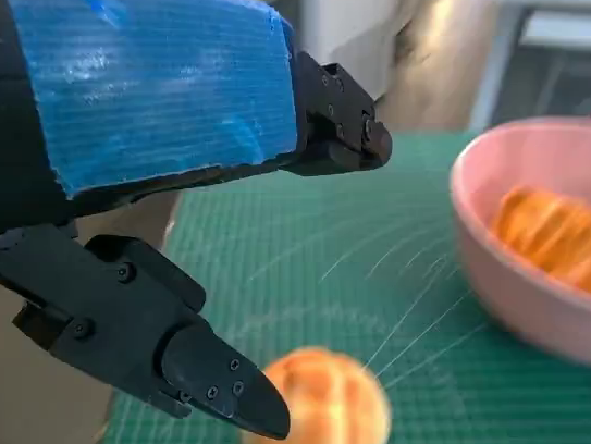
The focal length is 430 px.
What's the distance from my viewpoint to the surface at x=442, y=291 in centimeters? 32.2 centimetres
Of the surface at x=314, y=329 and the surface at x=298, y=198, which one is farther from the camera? the surface at x=298, y=198
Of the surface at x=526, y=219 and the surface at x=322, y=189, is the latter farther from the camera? yes
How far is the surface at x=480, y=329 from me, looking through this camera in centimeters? 29.5 centimetres
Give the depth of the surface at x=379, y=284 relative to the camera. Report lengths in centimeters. 32.9 centimetres
